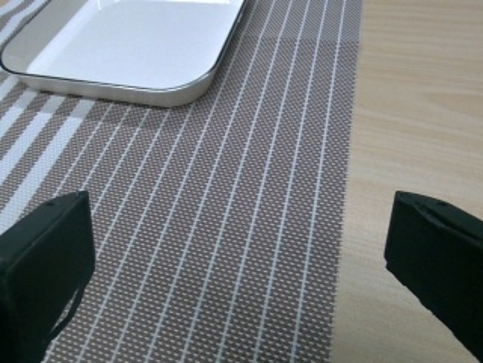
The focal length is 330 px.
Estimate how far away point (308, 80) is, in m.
0.197
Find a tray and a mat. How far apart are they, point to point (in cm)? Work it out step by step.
Tray: pixel (124, 46), depth ≈ 23.4 cm
Mat: pixel (209, 197), depth ≈ 15.8 cm
Offset across the image ≈ 12.1 cm
Depth offset = 23.4 − 15.8 = 7.6 cm
Distance = √(offset across the image² + depth offset²) = √(12.1² + 7.6²) = 14.3 cm
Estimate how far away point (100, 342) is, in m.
0.127
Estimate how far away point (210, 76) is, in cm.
18.2
